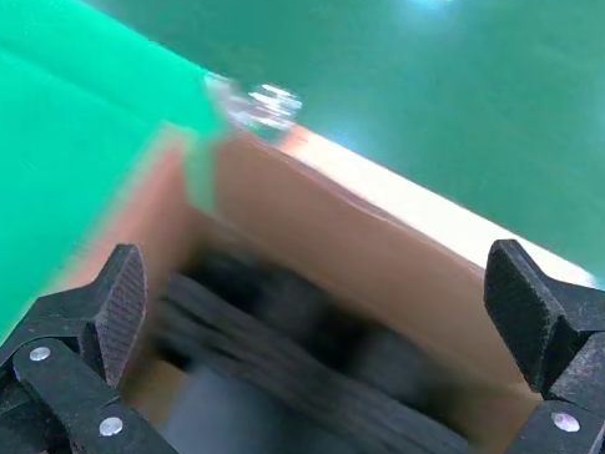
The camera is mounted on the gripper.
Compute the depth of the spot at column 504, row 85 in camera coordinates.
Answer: 50.5 centimetres.
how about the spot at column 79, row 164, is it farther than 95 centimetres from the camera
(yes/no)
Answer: No.
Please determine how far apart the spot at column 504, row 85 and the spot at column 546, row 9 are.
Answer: 9.6 centimetres.
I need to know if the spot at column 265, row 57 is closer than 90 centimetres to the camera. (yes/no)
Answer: Yes.
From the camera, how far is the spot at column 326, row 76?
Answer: 48.7 centimetres.
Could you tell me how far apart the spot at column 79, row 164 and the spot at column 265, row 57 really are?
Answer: 18.5 centimetres.
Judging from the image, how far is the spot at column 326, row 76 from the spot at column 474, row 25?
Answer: 15.3 centimetres.
